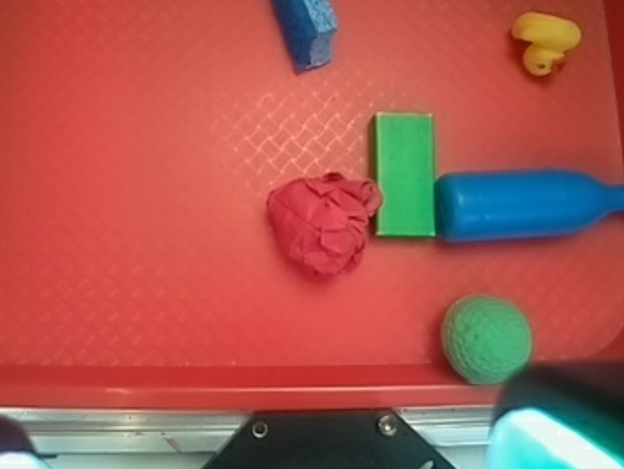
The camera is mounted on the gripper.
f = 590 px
[request] What's the range from the camera to the green rectangular block at pixel [405, 176]?
[reply] 29.8 centimeters
[request] How far does the camera sit from the red plastic tray at pixel [94, 229]?
[reply] 29.6 centimeters
[request] Estimate how far from the lens the surface at [188, 234] is.
[reply] 29.9 centimeters
[request] Determine whether the surface at [115, 227] is positioned at a distance of less than 13 centimeters from the camera. Yes or no?
[reply] No
[request] Guess how far the surface at [382, 331] is from the lens.
[reply] 30.2 centimeters
[request] Tell me how far into the scene the surface at [405, 38] sits, measured from the camera.
[reply] 31.9 centimeters
[request] What depth does the camera see the surface at [333, 213] at?
[reply] 28.1 centimeters
